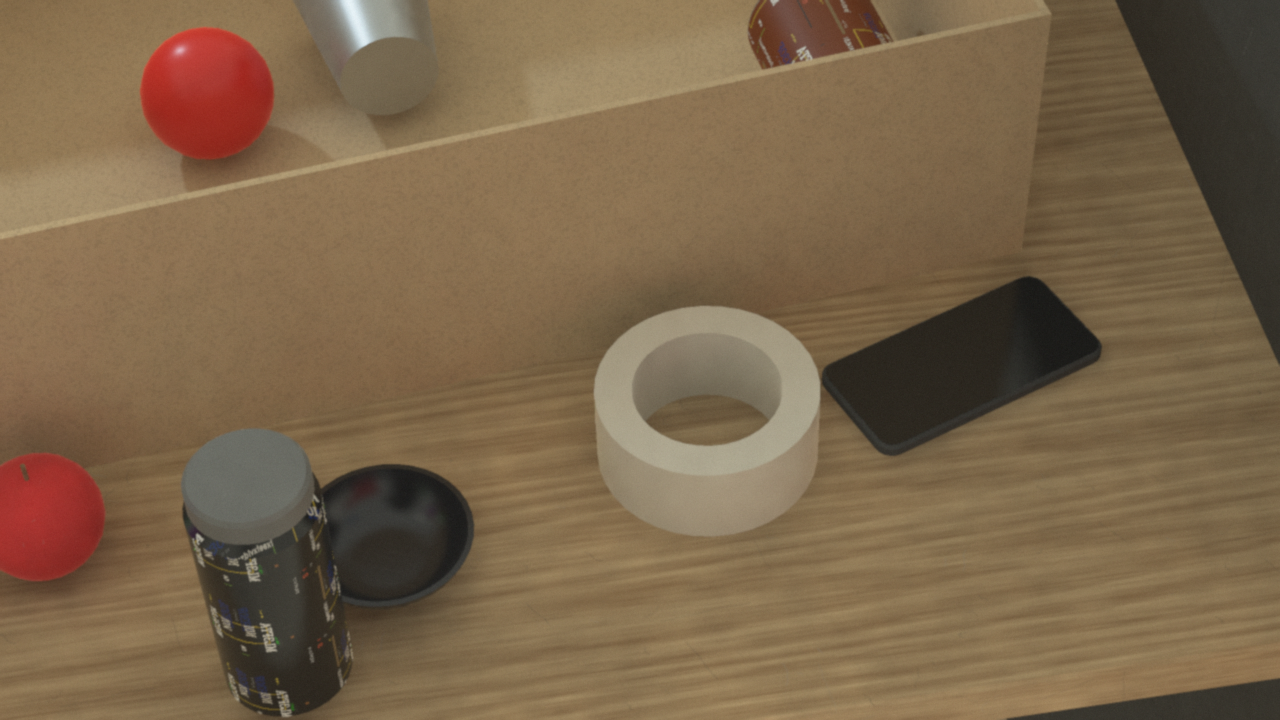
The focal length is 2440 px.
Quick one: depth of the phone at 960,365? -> 1.29 m
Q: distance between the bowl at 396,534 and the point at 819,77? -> 0.31 m
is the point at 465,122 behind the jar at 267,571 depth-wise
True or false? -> true
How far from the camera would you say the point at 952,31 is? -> 1.22 m
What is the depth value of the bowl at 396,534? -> 1.23 m
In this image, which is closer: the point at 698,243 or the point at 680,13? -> the point at 698,243
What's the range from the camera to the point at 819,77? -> 1.21 m
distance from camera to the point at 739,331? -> 1.25 m
